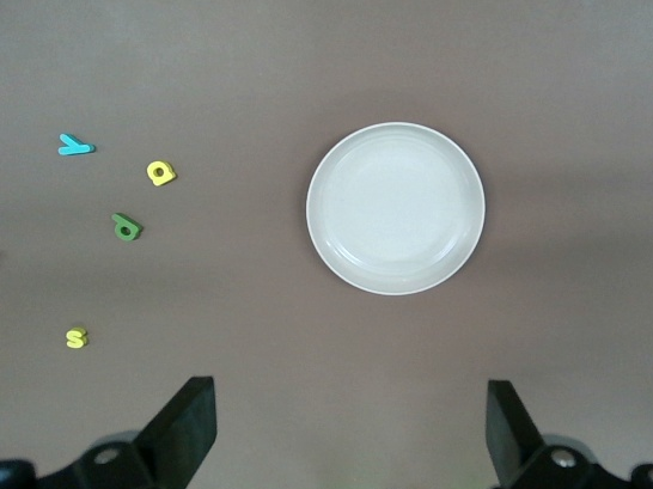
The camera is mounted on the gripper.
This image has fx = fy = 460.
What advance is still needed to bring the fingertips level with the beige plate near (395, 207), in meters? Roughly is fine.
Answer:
0.38m
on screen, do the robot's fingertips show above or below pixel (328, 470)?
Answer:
above
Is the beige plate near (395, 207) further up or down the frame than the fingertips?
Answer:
up
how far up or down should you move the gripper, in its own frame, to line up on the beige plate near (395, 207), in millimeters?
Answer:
up: 33mm
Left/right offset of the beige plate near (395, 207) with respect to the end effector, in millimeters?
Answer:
right: 25mm
